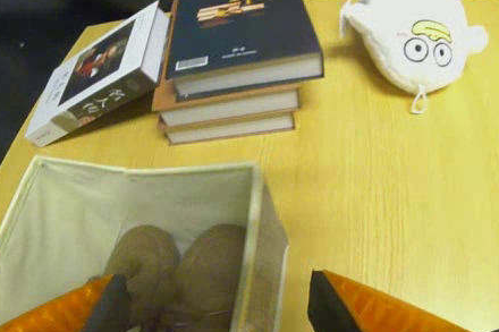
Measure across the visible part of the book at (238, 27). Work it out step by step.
Real size ≈ 16.6 cm
Opposite edges: (172, 37), (308, 17)
Apparent size = √((308 - 172)² + (37 - 17)²) = 137 px
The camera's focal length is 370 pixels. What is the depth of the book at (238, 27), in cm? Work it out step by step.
Depth = focal length · real size / apparent size = 370 · 16.6 / 137 = 44.8 cm
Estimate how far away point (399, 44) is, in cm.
39.6
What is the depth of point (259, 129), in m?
0.460
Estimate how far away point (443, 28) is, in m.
0.375
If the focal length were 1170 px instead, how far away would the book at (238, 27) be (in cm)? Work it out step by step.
Depth = focal length · real size / apparent size = 1170 · 16.6 / 137 = 141.8 cm
